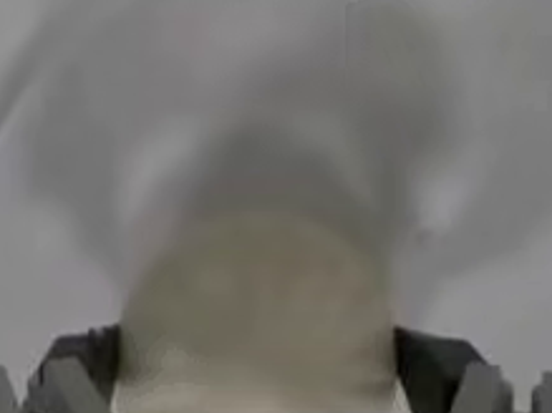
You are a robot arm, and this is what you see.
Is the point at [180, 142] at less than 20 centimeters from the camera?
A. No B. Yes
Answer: A
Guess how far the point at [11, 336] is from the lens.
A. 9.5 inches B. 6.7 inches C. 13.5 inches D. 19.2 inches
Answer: A
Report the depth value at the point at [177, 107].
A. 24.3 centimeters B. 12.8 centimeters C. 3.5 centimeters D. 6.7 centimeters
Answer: A
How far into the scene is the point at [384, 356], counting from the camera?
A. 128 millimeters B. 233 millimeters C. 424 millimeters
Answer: B
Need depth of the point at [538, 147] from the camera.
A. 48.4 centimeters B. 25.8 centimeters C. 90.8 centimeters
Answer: B
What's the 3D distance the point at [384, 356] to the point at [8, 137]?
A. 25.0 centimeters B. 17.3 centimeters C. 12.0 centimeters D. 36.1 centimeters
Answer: C
